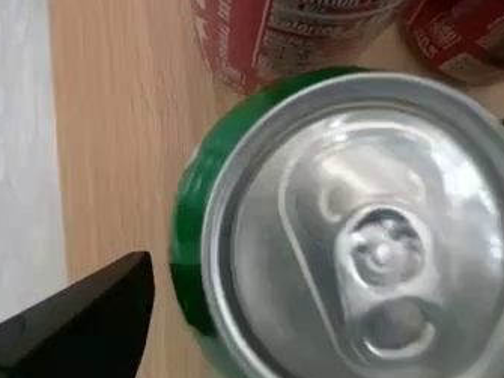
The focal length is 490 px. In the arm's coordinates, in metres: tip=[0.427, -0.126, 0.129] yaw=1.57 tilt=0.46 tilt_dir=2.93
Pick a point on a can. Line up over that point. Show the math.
Can: pixel (361, 240)
Going straight down, the gripper lands at: (319, 281)
Gap right in the picture ≈ -0.001 m
Gap up in the picture ≈ 0.008 m
Picture right, in the arm's axes = (cos(yaw), sin(yaw)) = (cos(1.57), sin(1.57)) = (0.001, 1.000)
Picture up, in the arm's axes = (-sin(yaw), cos(yaw)) = (-1.000, 0.001)
Move = gap right * picture right + gap up * picture up = -0.001 * (0.001, 1.000) + 0.008 * (-1.000, 0.001) = (-0.008, -0.001) m
Target = tip + move = (0.427, -0.126) + (-0.008, -0.001) = (0.419, -0.127) m
Distance to move = sqrt((-0.008)^2 + (-0.001)^2) = 0.008 m
Lined up already (within 0.02 m)? 0.008 < 0.02, so yes
